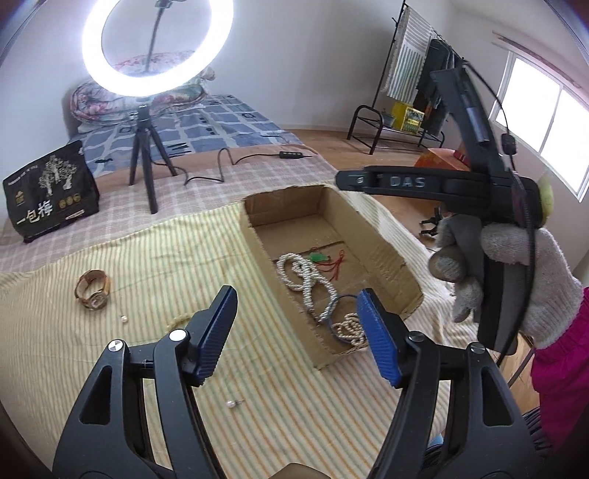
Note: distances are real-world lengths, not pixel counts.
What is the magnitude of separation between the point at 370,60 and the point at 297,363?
2388 millimetres

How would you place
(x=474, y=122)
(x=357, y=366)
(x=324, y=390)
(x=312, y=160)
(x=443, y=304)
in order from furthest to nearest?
1. (x=312, y=160)
2. (x=443, y=304)
3. (x=357, y=366)
4. (x=324, y=390)
5. (x=474, y=122)

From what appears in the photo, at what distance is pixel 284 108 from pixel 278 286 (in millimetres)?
1792

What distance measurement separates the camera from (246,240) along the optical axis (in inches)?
13.26

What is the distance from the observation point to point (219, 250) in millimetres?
328

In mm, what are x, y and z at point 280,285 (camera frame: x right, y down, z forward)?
(-16, 57, 242)

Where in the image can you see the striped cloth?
[147, 265]

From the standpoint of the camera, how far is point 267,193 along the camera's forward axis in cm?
35.2

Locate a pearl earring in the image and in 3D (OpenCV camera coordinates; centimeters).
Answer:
(232, 404), at (-6.5, 17.8, 17.8)

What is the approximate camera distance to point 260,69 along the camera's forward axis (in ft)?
4.406

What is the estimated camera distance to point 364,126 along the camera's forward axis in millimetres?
2131

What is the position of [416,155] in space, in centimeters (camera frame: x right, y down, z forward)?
(137.2, -87.3, 220.5)

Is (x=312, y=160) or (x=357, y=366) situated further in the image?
(x=312, y=160)

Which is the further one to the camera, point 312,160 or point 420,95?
point 420,95

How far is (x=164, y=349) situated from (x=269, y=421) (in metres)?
0.193

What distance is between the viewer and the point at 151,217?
0.352 m

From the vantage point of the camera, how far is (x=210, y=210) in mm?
386

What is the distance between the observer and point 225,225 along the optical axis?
370 millimetres

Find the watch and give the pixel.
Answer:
(92, 289)

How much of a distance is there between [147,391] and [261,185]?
43.6 centimetres
